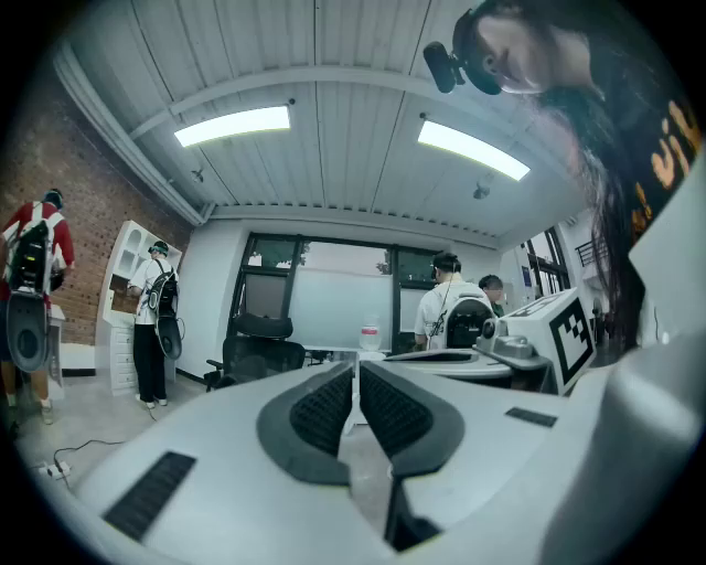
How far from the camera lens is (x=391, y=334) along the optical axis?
7.945 ft

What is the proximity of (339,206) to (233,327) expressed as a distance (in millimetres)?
2504

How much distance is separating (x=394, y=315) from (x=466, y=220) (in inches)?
77.53

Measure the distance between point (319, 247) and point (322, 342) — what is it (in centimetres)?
150.2

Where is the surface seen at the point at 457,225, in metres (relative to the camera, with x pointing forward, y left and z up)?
(2.557, -1.773, 0.926)

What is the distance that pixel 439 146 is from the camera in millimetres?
1053

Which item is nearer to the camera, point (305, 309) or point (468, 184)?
point (468, 184)

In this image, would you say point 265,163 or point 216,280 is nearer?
point 265,163

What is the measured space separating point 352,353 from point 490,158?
9.031ft

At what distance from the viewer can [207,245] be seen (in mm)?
2196

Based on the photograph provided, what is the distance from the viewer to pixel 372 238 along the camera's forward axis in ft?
9.02

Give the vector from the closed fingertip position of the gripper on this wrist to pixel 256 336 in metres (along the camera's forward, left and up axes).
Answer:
(0.761, 0.590, -0.285)

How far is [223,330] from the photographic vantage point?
2.03m

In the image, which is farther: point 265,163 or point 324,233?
point 324,233

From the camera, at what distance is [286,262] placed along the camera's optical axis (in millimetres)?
2582

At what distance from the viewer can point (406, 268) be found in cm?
274.4

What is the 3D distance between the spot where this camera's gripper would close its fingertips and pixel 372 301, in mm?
2457

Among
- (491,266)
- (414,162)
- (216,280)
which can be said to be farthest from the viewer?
(491,266)

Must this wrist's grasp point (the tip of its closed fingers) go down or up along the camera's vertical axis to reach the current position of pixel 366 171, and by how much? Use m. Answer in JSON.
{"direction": "up", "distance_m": 1.313}

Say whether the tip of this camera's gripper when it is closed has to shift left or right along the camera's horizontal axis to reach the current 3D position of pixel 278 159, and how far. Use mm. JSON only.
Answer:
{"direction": "left", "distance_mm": 893}

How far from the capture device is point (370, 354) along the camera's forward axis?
1.73 metres

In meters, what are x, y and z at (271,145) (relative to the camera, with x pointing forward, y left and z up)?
(1.389, 0.892, 1.438)

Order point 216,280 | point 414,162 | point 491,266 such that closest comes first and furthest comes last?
point 414,162 → point 216,280 → point 491,266

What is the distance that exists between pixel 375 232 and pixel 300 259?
4.188 feet

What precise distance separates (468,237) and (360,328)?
8.108 feet

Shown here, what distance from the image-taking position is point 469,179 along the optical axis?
1615 millimetres

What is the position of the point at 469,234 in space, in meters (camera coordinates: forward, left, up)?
(2.649, -2.092, 0.815)
